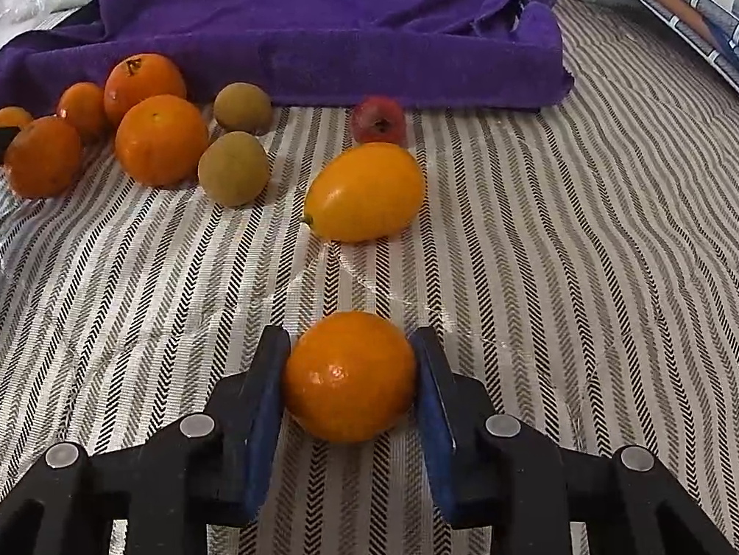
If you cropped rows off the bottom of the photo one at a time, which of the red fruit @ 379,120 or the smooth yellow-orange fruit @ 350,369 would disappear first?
the smooth yellow-orange fruit

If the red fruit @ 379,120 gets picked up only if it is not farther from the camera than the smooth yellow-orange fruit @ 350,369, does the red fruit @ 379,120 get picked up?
no

